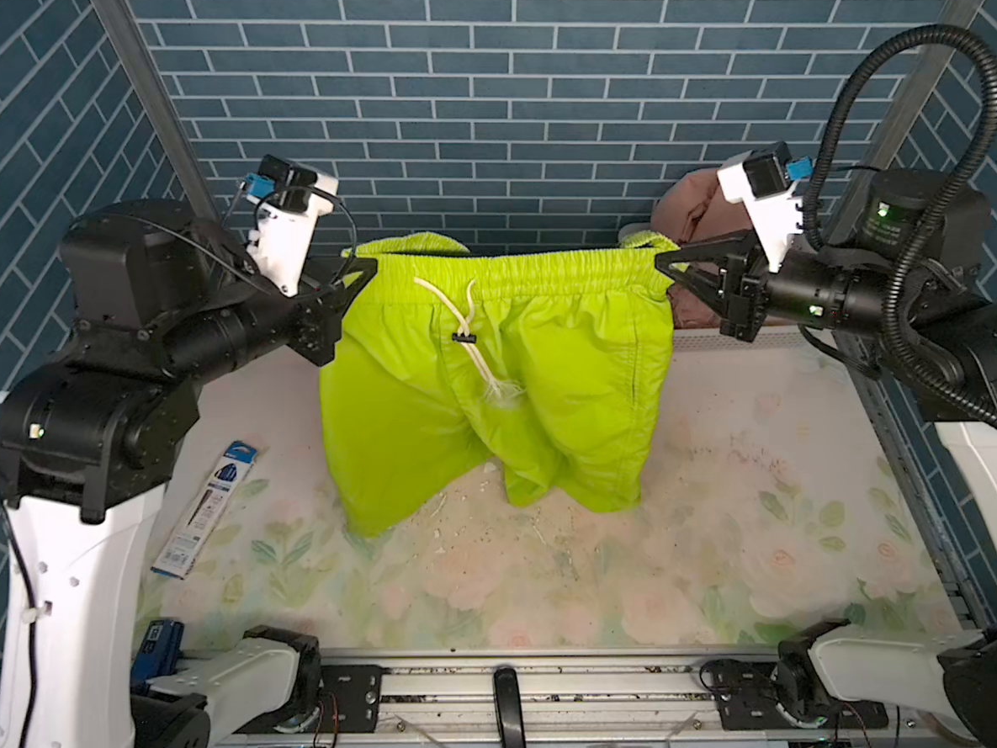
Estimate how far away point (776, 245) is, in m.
0.491
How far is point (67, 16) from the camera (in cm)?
83.6
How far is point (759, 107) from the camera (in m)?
1.031
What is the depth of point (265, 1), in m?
0.908
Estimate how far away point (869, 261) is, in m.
0.440
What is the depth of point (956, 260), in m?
0.408
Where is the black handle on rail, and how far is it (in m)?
(508, 701), 0.715 m
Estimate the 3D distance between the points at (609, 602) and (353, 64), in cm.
88.1
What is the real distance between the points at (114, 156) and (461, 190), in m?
0.556
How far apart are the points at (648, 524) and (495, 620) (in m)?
0.254
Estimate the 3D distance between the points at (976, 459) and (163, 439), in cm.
51.1
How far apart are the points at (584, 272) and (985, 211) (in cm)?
29.2
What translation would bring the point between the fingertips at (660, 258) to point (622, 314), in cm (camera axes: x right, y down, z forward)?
-2.9, 5.1, 3.5
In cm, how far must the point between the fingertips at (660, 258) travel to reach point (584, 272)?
7.1
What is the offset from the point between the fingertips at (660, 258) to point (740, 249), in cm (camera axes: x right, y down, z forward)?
4.8, -0.2, -6.7
